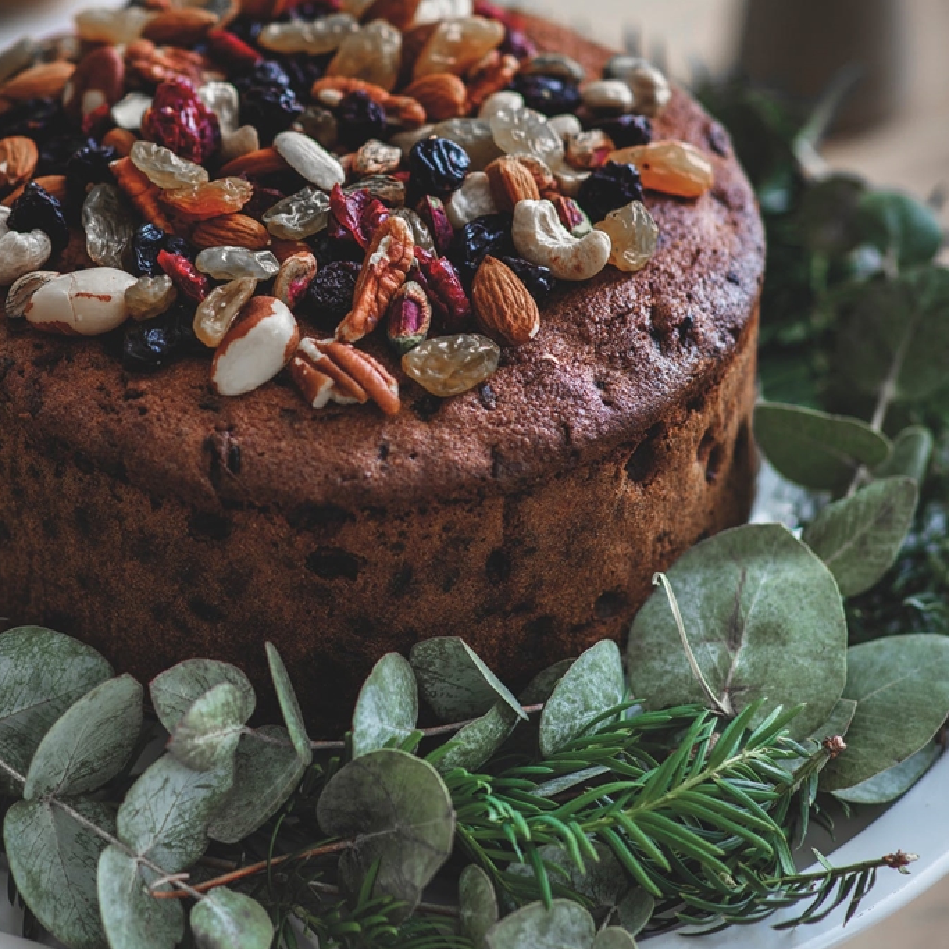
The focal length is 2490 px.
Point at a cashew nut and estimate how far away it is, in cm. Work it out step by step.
Pixel: (556, 242)
Edges: (513, 218), (602, 268)
Apparent size = sqrt((602 - 513)**2 + (268 - 218)**2) = 102 px
Real size ~ 2.3 cm
Depth = focal length * real size / apparent size = 2490 * 2.3 / 102 = 56.1 cm
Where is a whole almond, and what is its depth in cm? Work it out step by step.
Pixel: (505, 303)
Edges: (481, 261), (525, 342)
Apparent size = sqrt((525 - 481)**2 + (342 - 261)**2) = 92 px
Real size ~ 2.1 cm
Depth = focal length * real size / apparent size = 2490 * 2.1 / 92 = 56.8 cm
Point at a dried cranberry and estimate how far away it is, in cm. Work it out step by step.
Pixel: (182, 121)
Edges: (159, 86), (209, 159)
Apparent size = sqrt((209 - 159)**2 + (159 - 86)**2) = 88 px
Real size ~ 2.1 cm
Depth = focal length * real size / apparent size = 2490 * 2.1 / 88 = 59.4 cm
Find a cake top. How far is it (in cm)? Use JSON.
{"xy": [329, 235], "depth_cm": 56.8}
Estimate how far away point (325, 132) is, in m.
0.59
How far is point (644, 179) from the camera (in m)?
0.59
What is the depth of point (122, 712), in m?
0.54
